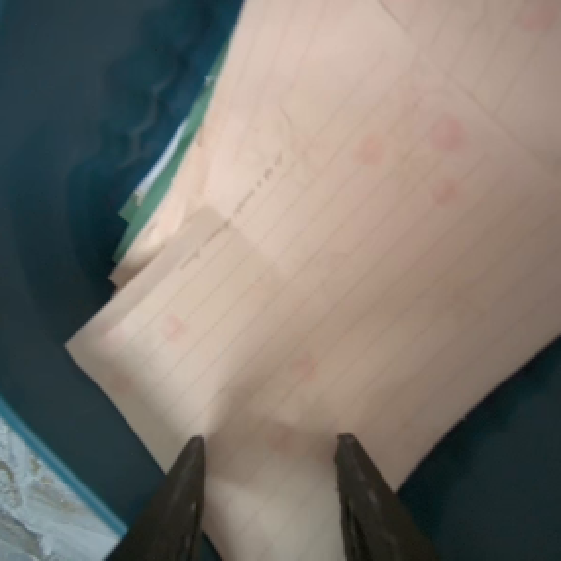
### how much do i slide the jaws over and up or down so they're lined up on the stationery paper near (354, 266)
Right: 2.5 centimetres; up: 4.4 centimetres.

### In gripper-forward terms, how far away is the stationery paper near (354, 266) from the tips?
Roughly 3.2 centimetres.

